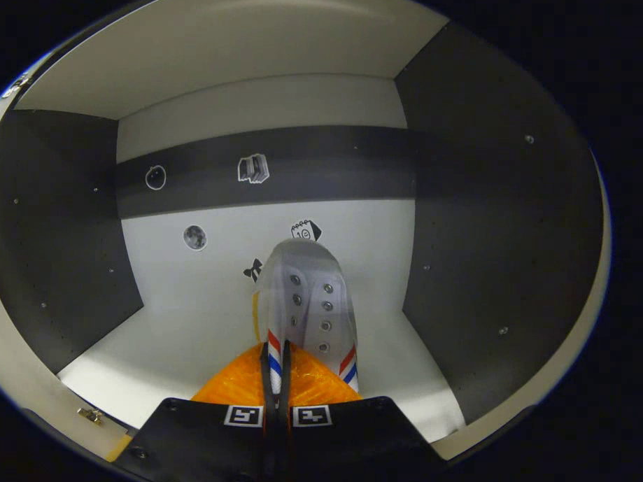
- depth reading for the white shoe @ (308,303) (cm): 15.9
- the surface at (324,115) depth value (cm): 27.9
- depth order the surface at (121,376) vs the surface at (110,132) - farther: surface at (110,132)
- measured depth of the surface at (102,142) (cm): 20.2
